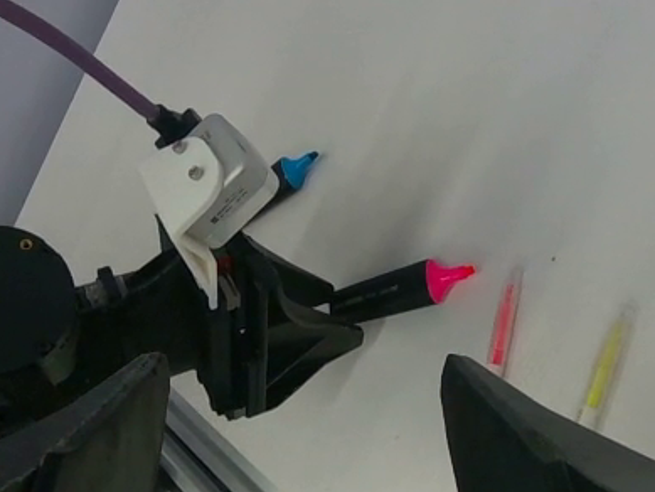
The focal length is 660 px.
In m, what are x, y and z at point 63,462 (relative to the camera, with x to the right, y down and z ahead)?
(-0.035, 0.029, 0.084)

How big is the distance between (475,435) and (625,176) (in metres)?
0.27

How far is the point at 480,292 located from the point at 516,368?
0.05 metres

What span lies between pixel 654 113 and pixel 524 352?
0.463ft

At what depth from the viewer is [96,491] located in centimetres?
9.7

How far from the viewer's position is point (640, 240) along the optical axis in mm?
335

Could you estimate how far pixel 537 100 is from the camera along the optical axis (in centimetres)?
38.9

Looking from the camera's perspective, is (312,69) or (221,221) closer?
(221,221)

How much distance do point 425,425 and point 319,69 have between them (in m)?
0.27

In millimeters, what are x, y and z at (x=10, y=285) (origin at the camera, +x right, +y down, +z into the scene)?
(-117, 15, 240)

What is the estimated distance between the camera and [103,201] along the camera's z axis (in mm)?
622

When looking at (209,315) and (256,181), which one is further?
(209,315)

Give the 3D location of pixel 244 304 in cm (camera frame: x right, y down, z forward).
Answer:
(-3.9, 2.7, 30.8)

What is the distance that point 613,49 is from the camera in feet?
1.22

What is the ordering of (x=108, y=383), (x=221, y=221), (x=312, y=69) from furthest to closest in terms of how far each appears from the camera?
(x=312, y=69) → (x=221, y=221) → (x=108, y=383)

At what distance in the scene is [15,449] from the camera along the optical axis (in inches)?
3.50

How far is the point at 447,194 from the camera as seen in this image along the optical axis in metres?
0.41

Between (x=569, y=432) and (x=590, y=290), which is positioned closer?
(x=569, y=432)

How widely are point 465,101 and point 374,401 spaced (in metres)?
0.19

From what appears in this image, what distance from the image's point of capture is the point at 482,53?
420 millimetres

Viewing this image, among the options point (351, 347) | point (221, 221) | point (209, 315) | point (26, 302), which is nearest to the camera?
point (26, 302)

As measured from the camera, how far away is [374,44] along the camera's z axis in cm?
47.4

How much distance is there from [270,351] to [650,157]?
0.716 feet
